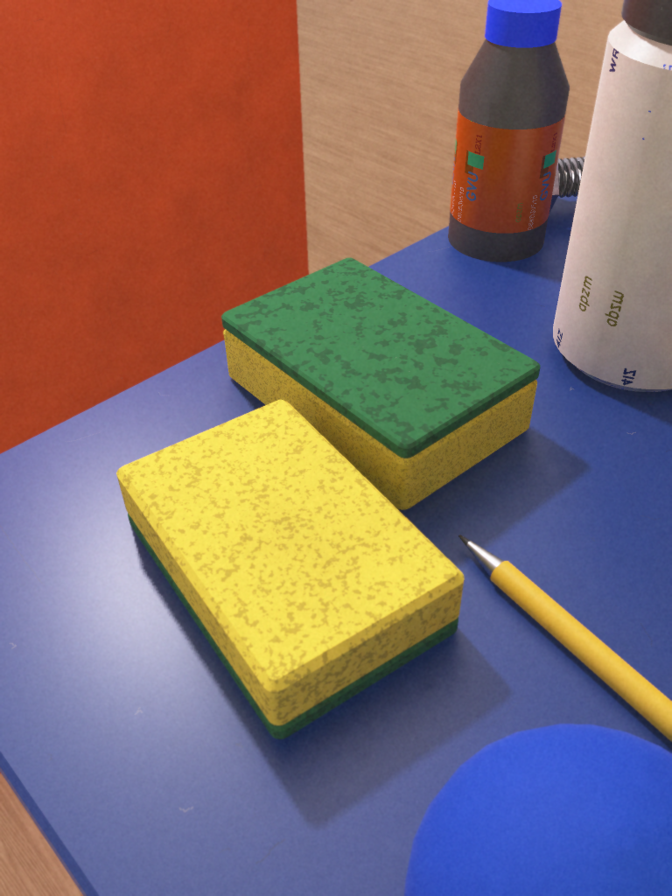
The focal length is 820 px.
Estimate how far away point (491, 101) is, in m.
0.348
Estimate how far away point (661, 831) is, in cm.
13.1
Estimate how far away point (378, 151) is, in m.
2.233
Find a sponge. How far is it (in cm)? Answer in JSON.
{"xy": [382, 376], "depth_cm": 27.9}
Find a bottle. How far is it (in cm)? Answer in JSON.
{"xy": [508, 134], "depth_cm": 35.4}
